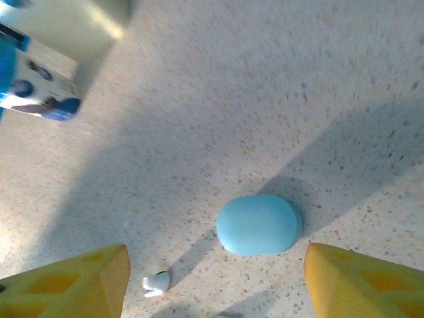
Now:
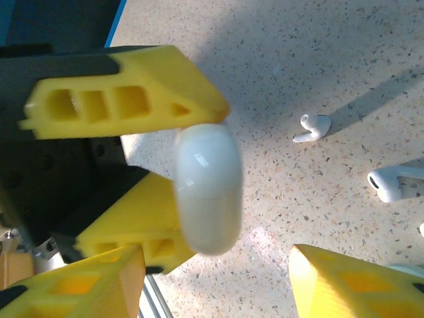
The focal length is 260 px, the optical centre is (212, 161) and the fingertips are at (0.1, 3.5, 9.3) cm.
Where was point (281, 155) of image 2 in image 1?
[140, 309]
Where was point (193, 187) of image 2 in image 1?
out of view
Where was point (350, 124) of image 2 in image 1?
[184, 276]
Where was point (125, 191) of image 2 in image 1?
out of view
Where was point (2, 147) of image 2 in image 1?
out of view
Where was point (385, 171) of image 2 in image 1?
out of view
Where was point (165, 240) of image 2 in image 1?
out of view
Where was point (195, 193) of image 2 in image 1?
out of view
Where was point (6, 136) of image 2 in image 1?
out of view
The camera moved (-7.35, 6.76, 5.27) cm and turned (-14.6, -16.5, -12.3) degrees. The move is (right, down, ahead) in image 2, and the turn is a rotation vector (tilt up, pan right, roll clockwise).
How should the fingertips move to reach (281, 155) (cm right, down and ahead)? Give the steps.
In image 1: (140, 309)
Lens distortion: small
With the camera's turn undone = (140, 309) rotated by (14.6, 16.5, 12.3) degrees = (200, 218)
Shift in x = 200 - 281 = -81 px
Pixels from centre = 200 - 212 = -12 px
Depth = (focal length · move right - pixels from centre · move ahead) / shift = (260 · (-7.35) - (-12) · 5.27) / (-81) = (-1911 - (-63.24)) / (-81) = -1847.76 / (-81) = 22.8 cm
Right of the camera = (x - centre x) · depth / focal length = (281 - 212) · 22.8 / 260 = 6.1 cm
Down from the camera = (y - centre y) · depth / focal length = (155 - 161) · 22.8 / 260 = -0.5 cm
From the fingertips = (right, down, depth) - fingertips = (6.1, -0.5, 22.8) - (0.1, 3.5, 9.3) = (6.0, -4.0, 13.5) cm
If I closed now, would that point be between the fingertips? no
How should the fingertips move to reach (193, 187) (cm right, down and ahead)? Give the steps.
In image 1: out of view, so can't triangulate
Depth by eye ≈ 7.3 cm
Right of the camera = (x - centre x) · depth / focal length = (193 - 212) · 7.3 / 260 = -0.5 cm
Down from the camera = (y - centre y) · depth / focal length = (187 - 161) · 7.3 / 260 = 0.7 cm
From the fingertips = (right, down, depth) - fingertips = (-0.5, 0.7, 7.3) - (0.1, 3.5, 9.3) = (-0.6, -2.8, -2.0) cm
If I closed now, would that point be between the fingertips? no
